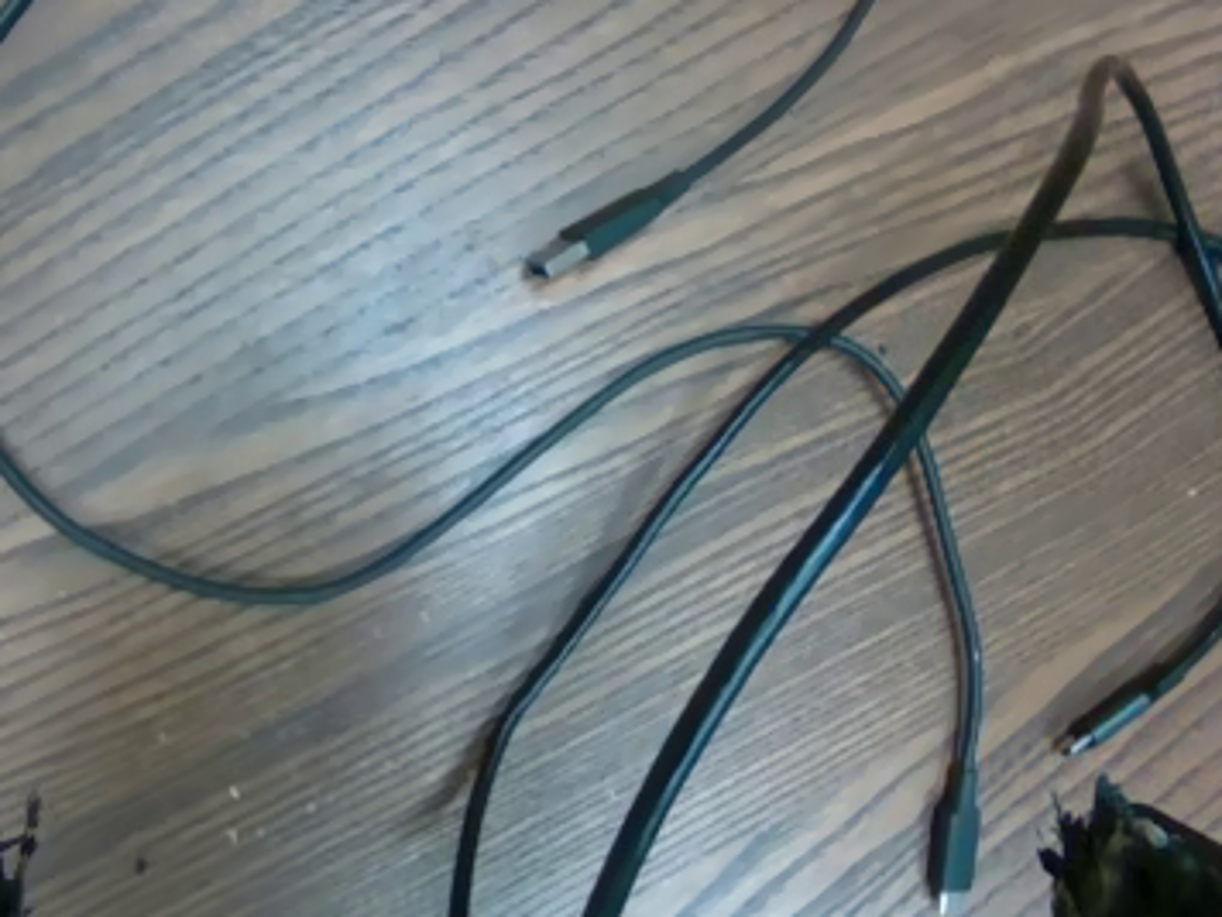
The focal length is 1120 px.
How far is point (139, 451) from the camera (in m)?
0.279
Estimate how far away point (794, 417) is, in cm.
31.0
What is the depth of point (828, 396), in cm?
31.2
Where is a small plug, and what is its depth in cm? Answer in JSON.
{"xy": [955, 825], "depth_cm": 31.1}
